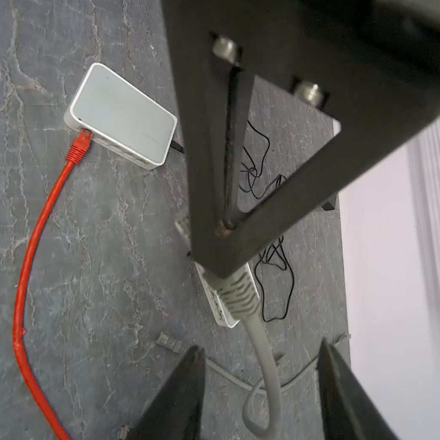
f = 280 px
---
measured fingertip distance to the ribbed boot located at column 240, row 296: 2.1 cm
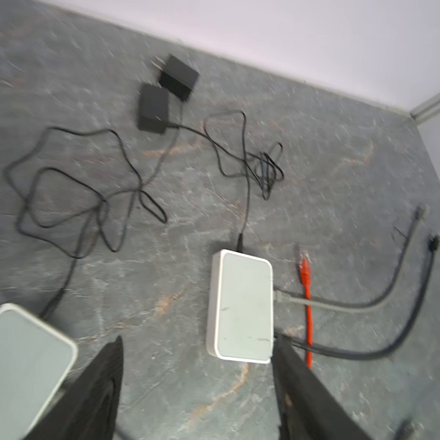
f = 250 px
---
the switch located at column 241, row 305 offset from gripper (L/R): right 5.6 cm
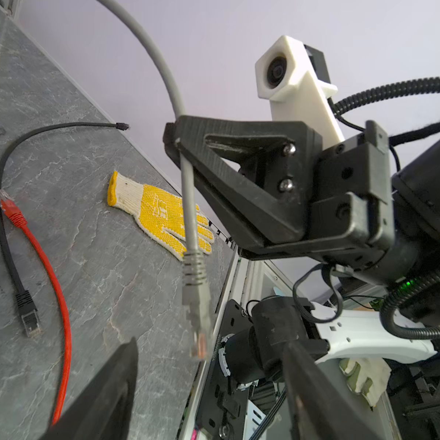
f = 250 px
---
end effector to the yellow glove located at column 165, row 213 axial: 35.6 cm
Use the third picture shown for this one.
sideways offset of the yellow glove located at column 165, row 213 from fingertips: left 6.8 cm
